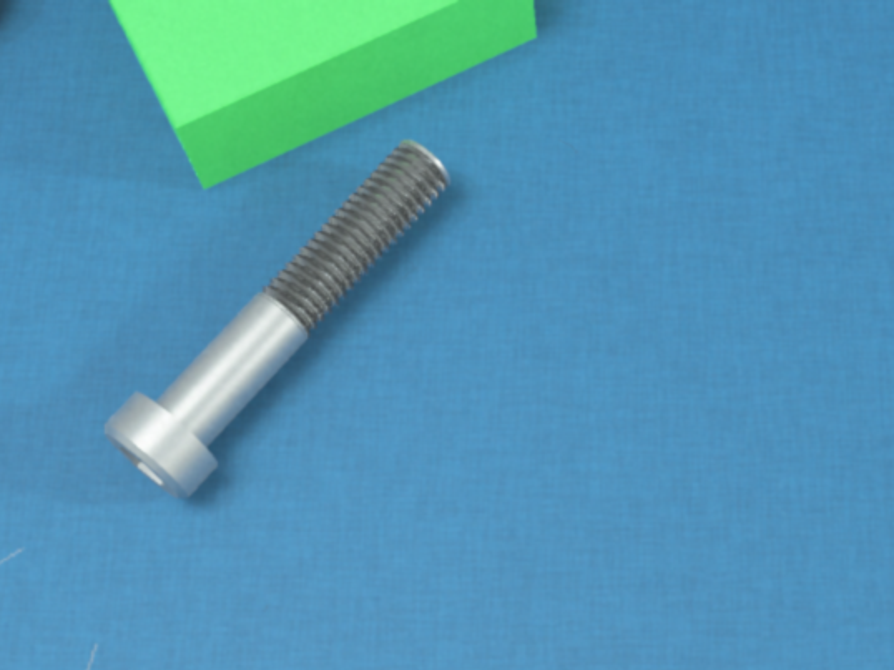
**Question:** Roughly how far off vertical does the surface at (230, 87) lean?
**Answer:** 90°

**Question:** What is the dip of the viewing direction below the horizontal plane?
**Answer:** 65°

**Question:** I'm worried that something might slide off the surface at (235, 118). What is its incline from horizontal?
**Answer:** 90°

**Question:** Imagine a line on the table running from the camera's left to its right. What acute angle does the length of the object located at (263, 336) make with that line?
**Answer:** 50°

